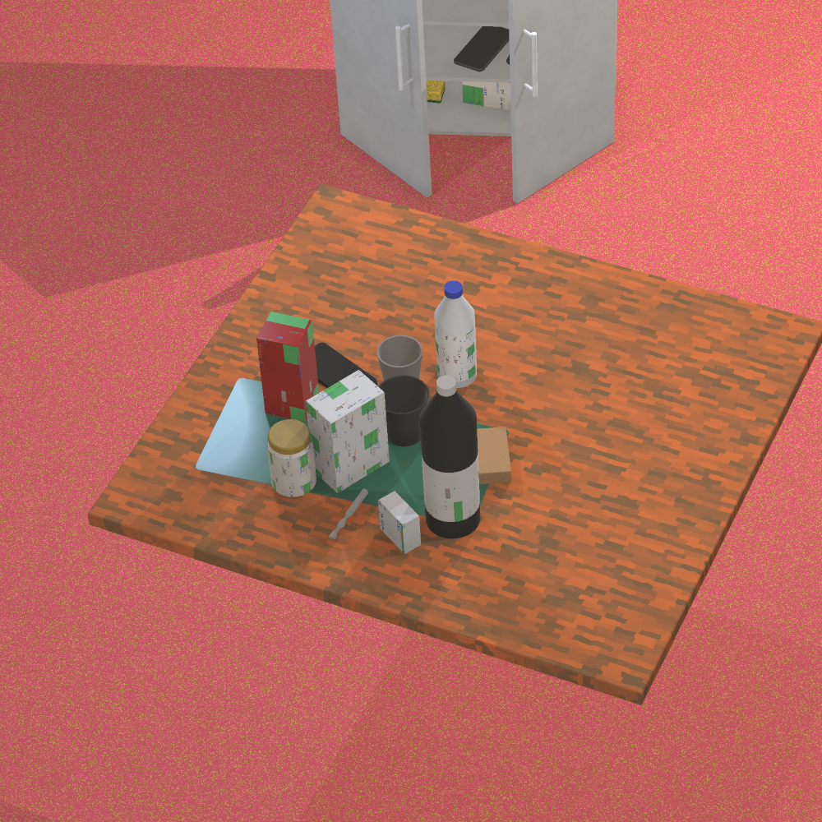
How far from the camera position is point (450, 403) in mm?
4242

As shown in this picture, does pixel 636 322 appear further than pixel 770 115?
No

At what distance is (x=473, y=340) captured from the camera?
4.606 metres

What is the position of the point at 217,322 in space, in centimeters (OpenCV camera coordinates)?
(-40.6, -18.6, 584.3)

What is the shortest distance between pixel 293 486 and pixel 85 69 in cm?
224.3

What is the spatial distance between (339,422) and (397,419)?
0.465 feet

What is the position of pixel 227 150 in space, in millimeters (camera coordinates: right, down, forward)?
(-411, -582, 6225)

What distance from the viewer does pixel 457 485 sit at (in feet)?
14.232

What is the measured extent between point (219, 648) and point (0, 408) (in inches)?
31.70

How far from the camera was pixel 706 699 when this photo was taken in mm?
5100

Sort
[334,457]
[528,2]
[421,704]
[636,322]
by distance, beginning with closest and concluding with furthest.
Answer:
1. [334,457]
2. [636,322]
3. [421,704]
4. [528,2]

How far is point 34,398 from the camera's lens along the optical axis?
18.741 feet

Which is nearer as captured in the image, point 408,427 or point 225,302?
point 408,427

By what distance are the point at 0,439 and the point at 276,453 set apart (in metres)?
1.349

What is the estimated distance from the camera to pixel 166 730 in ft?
16.747

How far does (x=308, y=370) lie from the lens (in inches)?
180.01

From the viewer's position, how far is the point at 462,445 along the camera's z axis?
14.035ft
